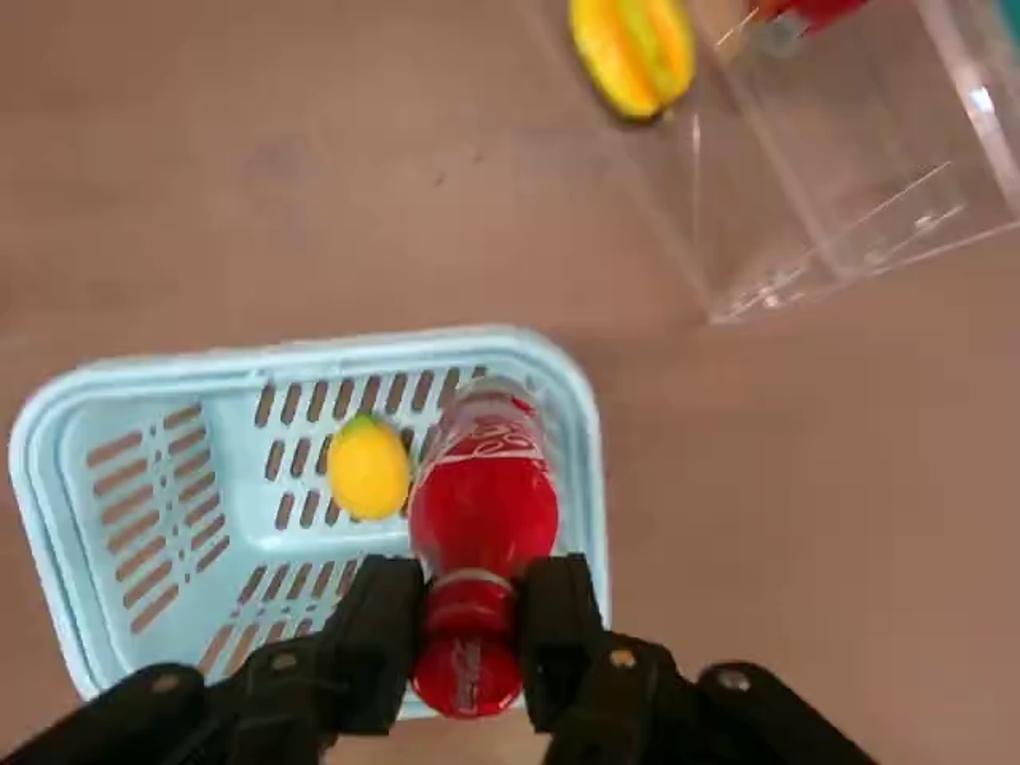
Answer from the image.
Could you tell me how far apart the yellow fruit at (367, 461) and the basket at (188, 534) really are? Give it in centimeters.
14.3 cm
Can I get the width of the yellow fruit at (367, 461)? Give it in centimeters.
6.3 cm
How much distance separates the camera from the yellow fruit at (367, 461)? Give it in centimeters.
46.9 cm
